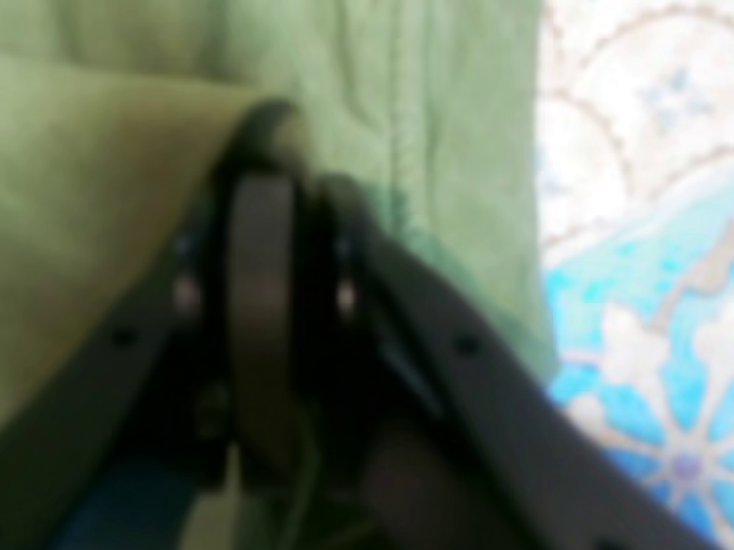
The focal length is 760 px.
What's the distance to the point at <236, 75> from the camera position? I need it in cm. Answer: 13.4 cm
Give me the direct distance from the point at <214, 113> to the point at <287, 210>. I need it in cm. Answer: 4.3 cm
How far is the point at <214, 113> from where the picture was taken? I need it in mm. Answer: 131 mm
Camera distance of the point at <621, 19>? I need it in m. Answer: 0.143 m
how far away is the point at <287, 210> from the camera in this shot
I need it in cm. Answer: 9.6 cm
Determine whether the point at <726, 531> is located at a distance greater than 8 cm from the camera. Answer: yes
